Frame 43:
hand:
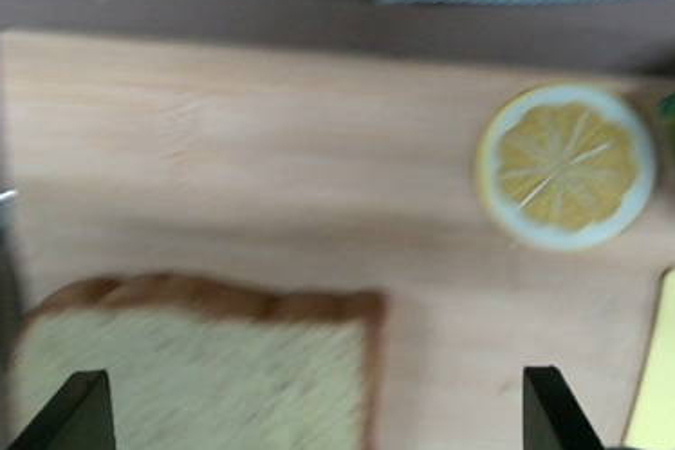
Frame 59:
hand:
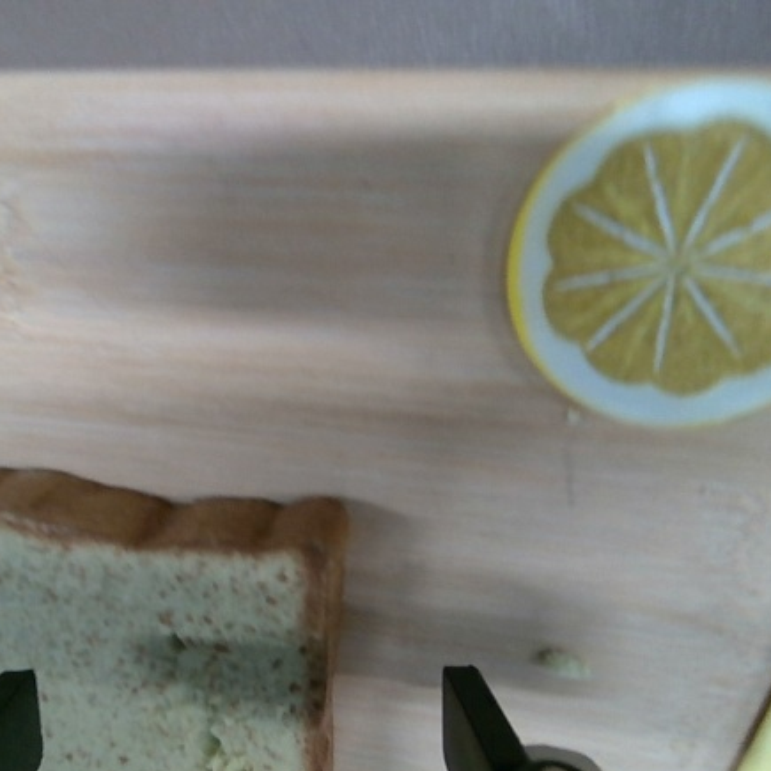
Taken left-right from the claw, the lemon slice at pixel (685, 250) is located 0.08 m to the right.
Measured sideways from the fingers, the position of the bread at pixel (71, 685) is 0.04 m to the left.
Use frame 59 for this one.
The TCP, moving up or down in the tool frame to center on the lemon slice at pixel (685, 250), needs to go 0.09 m up.
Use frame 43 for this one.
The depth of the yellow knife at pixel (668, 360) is 0.25 m.
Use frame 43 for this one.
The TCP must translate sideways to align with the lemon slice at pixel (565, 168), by 0.08 m to the right.
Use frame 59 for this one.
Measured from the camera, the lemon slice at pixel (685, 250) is 0.12 m away.
